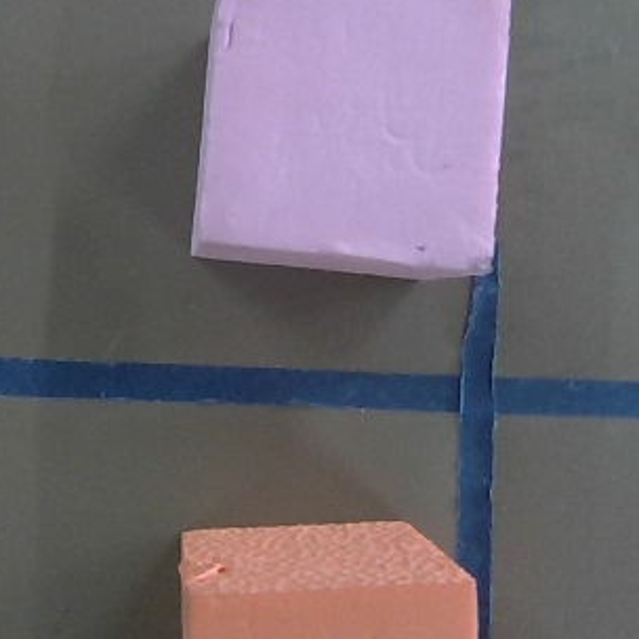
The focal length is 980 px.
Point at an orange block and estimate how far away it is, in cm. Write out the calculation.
Location: (318, 625)
Opposite edges: (183, 623), (476, 623)
Size in pixels = 476 - 183 = 293 px
True size: about 5.7 cm
Depth = focal length * true size / size in pixels = 980 * 5.7 / 293 = 19.1 cm
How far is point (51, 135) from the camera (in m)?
0.248
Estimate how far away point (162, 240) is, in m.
0.249
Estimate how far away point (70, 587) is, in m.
0.240
